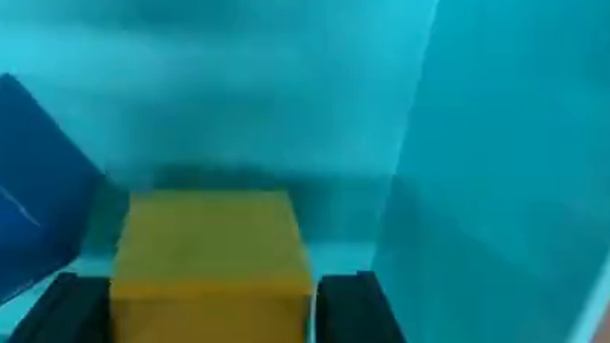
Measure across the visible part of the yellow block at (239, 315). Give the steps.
Real size ≈ 4.6 cm
Edge pixels: (112, 315), (308, 315)
Size in pixels = 308 − 112 = 196 px
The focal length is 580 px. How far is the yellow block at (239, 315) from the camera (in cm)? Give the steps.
Depth = focal length × real size ÷ size in pixels = 580 × 4.6 ÷ 196 = 13.6 cm
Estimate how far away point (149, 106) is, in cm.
20.1
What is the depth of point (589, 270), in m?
0.124
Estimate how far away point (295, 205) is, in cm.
22.4
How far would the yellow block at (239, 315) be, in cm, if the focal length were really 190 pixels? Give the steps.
Depth = focal length × real size ÷ size in pixels = 190 × 4.6 ÷ 196 = 4.5 cm
